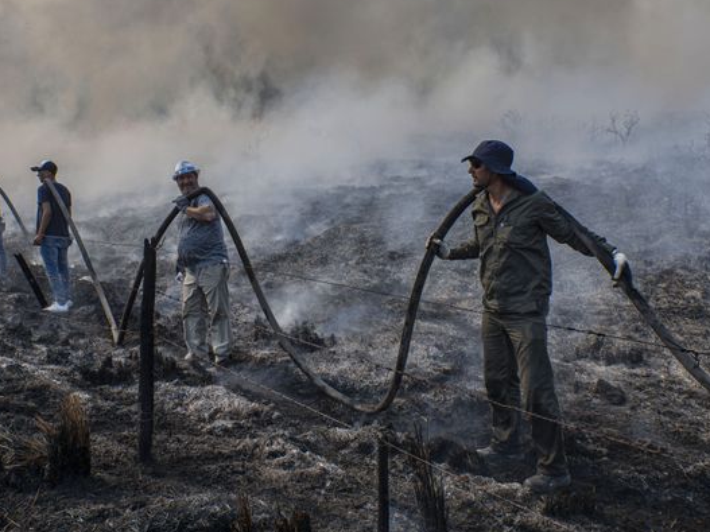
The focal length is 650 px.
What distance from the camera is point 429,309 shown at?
29.0 feet

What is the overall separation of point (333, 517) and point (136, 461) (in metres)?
1.44

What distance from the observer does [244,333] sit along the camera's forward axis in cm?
776

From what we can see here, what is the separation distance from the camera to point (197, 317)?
6.46 metres

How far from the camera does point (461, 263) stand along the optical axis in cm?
1024

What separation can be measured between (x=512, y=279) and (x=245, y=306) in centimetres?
523

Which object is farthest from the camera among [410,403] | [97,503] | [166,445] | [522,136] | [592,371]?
[522,136]

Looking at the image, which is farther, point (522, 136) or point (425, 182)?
point (522, 136)

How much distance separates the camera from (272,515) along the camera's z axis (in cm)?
380

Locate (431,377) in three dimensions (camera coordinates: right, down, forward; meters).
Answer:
(0.73, 1.09, 6.57)

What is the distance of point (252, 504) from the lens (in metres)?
3.97

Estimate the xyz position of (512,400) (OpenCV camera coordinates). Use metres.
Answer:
(1.09, 0.95, 4.81)

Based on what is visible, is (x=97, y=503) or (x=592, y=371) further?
(x=592, y=371)

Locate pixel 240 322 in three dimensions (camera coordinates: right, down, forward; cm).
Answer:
(-146, 72, 817)

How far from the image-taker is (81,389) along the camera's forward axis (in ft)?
18.8

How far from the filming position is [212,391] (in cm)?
577

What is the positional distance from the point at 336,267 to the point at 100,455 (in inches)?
251

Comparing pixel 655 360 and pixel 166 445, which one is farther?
pixel 655 360

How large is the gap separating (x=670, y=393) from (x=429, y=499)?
366 centimetres

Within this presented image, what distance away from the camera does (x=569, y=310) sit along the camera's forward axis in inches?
341

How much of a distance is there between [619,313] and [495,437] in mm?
4185

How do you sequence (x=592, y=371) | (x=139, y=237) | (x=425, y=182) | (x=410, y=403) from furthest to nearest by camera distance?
(x=425, y=182) → (x=139, y=237) → (x=592, y=371) → (x=410, y=403)

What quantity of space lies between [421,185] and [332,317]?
787 centimetres
